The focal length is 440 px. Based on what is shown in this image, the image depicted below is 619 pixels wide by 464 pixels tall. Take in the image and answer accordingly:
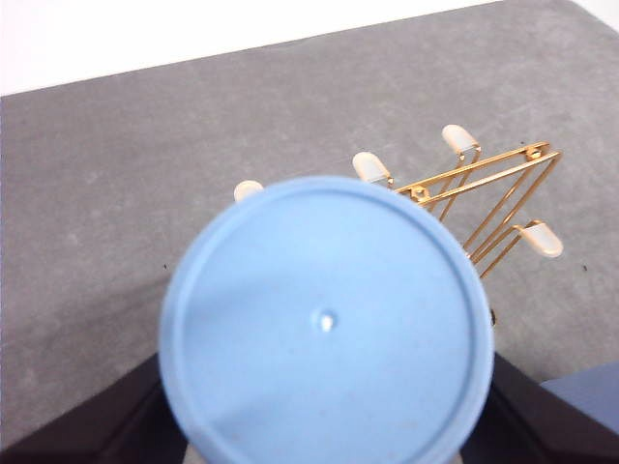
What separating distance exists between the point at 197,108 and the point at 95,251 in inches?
8.40

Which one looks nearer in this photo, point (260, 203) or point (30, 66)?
point (260, 203)

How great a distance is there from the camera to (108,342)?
1.162 ft

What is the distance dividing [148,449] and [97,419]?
10mm

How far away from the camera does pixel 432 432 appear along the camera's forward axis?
73 mm

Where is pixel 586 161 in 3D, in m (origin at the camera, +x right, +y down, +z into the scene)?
(0.329, -0.087, 0.550)

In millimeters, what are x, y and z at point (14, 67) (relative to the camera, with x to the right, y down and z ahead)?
(-339, -181, 483)

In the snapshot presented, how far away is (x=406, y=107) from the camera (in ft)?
1.872

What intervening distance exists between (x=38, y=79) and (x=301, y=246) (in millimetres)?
559

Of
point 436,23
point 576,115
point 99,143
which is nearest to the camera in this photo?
point 99,143

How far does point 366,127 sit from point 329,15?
20.6cm

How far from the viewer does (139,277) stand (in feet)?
1.279

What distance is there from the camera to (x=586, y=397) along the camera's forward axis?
303mm

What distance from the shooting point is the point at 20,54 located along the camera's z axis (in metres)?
0.477

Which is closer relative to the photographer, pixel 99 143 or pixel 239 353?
pixel 239 353

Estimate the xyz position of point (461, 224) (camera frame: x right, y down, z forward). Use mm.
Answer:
(149, -7, 469)

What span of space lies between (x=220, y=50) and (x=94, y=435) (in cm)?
59.4

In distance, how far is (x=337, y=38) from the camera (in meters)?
0.647

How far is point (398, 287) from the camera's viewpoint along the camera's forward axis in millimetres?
82

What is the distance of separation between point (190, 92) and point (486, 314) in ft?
1.742

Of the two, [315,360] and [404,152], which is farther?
[404,152]

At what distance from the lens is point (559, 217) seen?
1.612 feet

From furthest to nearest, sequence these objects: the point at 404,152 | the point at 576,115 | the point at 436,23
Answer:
the point at 436,23
the point at 576,115
the point at 404,152
